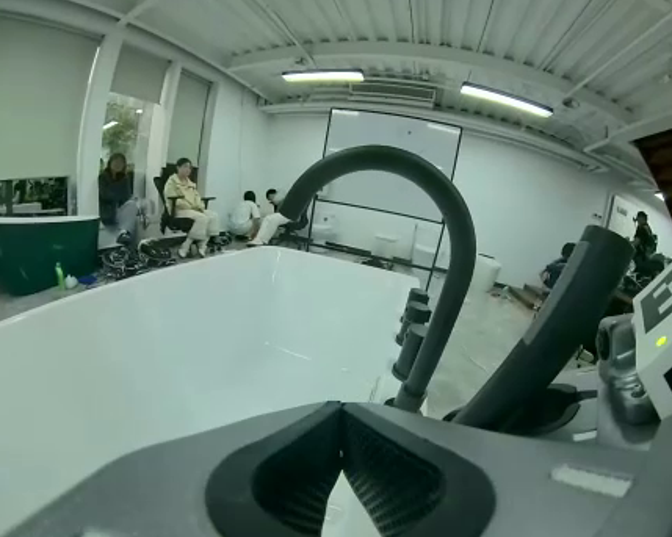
Q1. In this picture, how far from the camera is the spot at pixel 516,251?
A1. 3.35 metres.

Q2. What's the camera depth reading for the spot at pixel 373,260?
A2. 2.91 metres.

Q3. Range to the spot at pixel 213,415?
A3. 0.67 metres.

Q4. Distance of the spot at pixel 373,260 relative to the spot at pixel 509,232?
A4. 2.43 metres.

